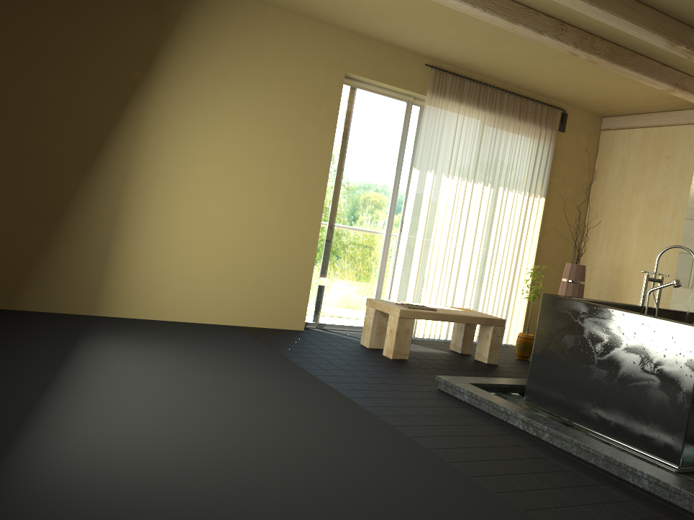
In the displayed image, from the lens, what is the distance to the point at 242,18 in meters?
5.08

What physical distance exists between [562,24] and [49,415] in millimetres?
4071

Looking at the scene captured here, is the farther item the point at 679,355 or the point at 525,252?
the point at 525,252

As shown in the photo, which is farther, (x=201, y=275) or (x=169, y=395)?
(x=201, y=275)

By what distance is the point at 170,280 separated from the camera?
5.06 meters

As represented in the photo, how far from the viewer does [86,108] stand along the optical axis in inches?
182

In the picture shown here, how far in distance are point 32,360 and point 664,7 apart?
4.30m

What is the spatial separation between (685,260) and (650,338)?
284 centimetres

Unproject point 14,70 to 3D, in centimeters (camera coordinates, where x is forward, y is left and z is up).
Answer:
(436, 230, 131)

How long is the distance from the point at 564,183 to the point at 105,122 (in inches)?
188

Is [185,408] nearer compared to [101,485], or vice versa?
[101,485]

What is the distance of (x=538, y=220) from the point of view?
6.83 m

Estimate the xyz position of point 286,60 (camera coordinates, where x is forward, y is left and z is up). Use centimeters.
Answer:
(530, 51, 167)

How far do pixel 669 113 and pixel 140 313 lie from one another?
214 inches

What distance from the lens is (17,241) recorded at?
14.8 feet

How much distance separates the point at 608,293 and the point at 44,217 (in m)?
5.51

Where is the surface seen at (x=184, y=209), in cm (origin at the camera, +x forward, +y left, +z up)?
(505, 129, 40)

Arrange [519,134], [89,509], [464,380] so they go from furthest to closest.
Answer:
1. [519,134]
2. [464,380]
3. [89,509]

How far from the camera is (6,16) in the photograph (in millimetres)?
4302

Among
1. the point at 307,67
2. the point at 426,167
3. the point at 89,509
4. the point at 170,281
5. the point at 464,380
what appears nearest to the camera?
the point at 89,509

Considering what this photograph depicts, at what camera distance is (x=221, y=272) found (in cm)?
525

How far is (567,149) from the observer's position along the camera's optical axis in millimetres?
6970

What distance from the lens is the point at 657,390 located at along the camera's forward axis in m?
3.33
